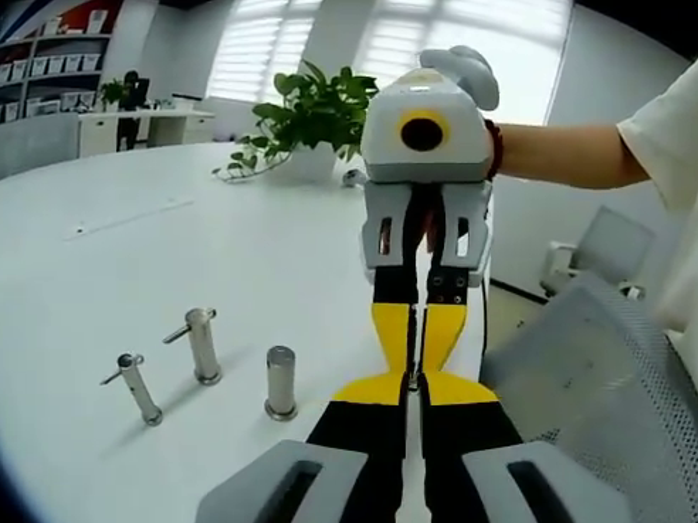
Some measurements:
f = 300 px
What is the true 3D distance from point <180, 193> to point <649, 292>? (in cm)
301.6 cm
Camera distance of point <180, 193>? (in cm)
57.2 cm
Range to point <649, 292>? (in cm)
154.3 cm
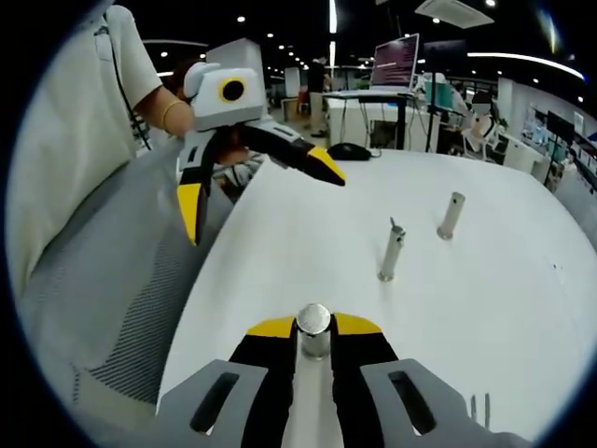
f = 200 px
What is the true 3D distance from point <215, 382> to point <333, 130>? (in cm)
219.3 cm
Camera distance of point <213, 313>? (in cm)
17.1 cm
Range to point <369, 255>? (in cm)
21.8 cm
